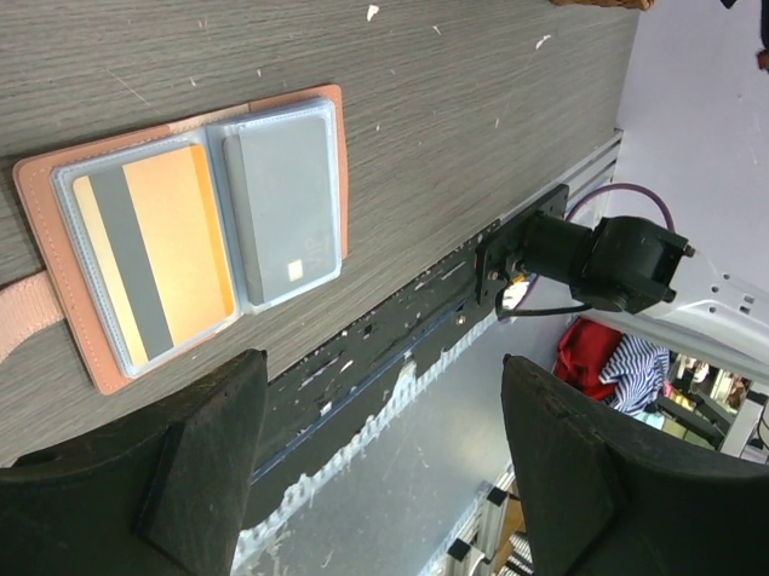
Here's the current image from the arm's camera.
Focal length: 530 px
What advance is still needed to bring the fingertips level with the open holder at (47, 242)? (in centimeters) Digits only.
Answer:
5.0
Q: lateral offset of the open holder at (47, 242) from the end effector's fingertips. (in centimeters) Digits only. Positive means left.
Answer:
11.9
